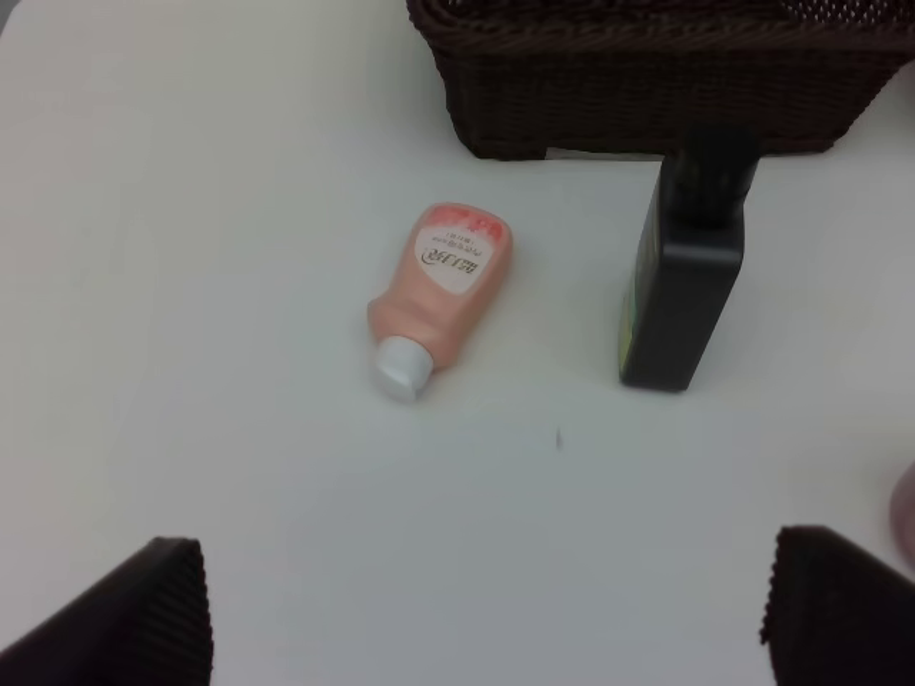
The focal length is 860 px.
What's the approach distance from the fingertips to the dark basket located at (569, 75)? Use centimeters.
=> 38.5
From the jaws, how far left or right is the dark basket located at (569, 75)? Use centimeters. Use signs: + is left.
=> -5.5
